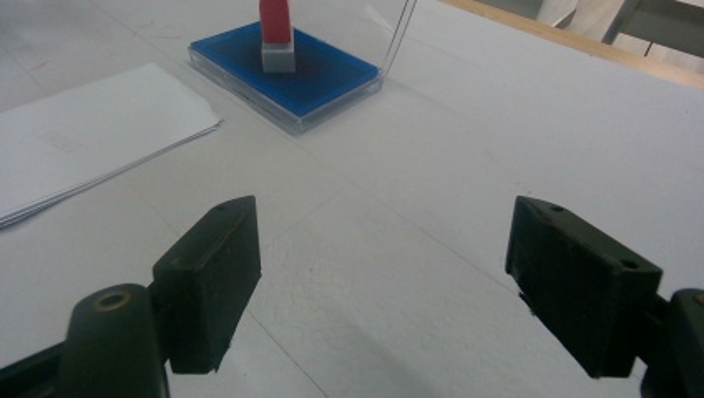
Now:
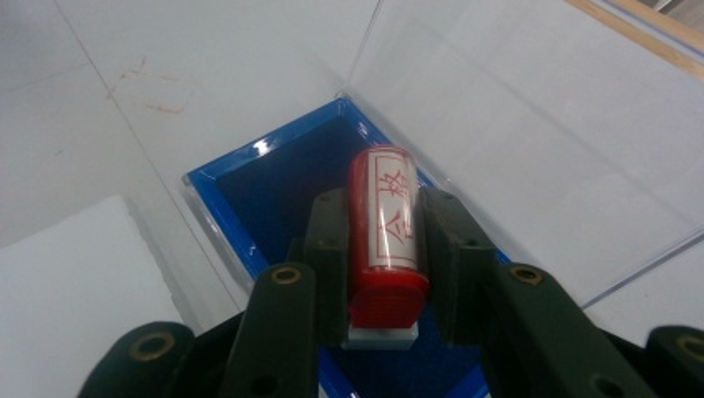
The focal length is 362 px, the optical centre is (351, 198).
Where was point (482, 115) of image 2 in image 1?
[352, 30]
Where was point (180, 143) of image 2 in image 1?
[181, 48]
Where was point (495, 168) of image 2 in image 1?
[359, 47]
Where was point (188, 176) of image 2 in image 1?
[191, 45]
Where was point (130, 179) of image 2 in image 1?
[156, 61]
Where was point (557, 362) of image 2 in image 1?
on the gripper
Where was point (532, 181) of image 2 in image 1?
[378, 50]
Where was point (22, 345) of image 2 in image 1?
[115, 110]
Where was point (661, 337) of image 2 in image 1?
on the gripper
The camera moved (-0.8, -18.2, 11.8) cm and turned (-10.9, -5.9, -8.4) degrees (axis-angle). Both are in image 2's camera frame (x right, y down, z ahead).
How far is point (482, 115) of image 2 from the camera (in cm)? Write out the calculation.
In image 1: (352, 30)
Lens distortion: small
Corrected for the turn = (352, 30) rotated by (10.9, 5.9, 8.4) degrees = (425, -60)
Shift in y = -60 - 115 = -175 px
Pixels from centre = -60 - 198 = -258 px
Depth = (focal length * move down - pixels from centre * move ahead) / shift = (362 * (-18.2) - (-258) * 11.8) / (-175) = (-6588.4 - (-3044.4)) / (-175) = -3544 / (-175) = 20.3 cm
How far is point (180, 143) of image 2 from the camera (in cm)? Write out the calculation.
In image 1: (181, 48)
Lens distortion: small
Corrected for the turn = (181, 48) rotated by (10.9, 5.9, 8.4) degrees = (239, -55)
Shift in y = -55 - 143 = -198 px
Pixels from centre = -55 - 198 = -253 px
Depth = (focal length * move down - pixels from centre * move ahead) / shift = (362 * (-18.2) - (-253) * 11.8) / (-198) = (-6588.4 - (-2985.4)) / (-198) = -3603 / (-198) = 18.2 cm
